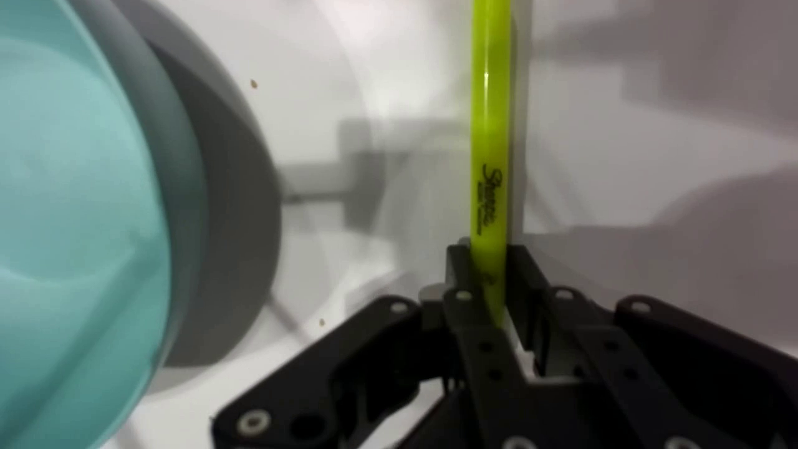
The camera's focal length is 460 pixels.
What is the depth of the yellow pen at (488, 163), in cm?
15.3
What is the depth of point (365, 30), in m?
0.159
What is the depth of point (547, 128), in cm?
16.9
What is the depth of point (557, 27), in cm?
15.8
